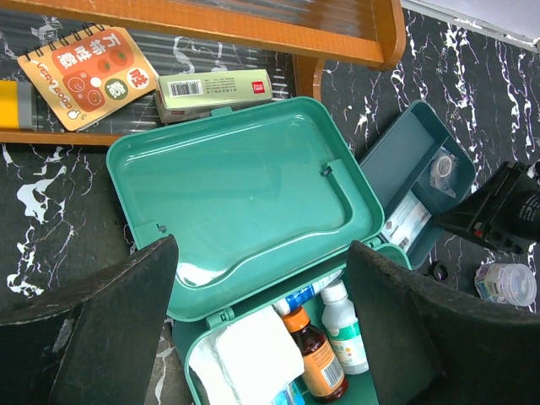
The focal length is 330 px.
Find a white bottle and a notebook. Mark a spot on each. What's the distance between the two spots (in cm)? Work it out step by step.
White bottle: pixel (340, 321), depth ≈ 36.2 cm
Notebook: pixel (90, 72), depth ≈ 32.5 cm
Difference across the image ≈ 36.4 cm
Depth difference = 36.2 - 32.5 = 3.7 cm
Straight-line distance = √(difference across the image² + depth difference²) = √(36.4² + 3.7²) = 36.6 cm
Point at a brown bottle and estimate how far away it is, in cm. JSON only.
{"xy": [323, 375], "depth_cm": 34.1}
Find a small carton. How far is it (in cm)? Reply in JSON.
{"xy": [186, 97], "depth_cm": 31.6}
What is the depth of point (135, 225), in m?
0.258
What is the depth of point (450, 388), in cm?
6.8
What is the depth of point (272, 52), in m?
0.429
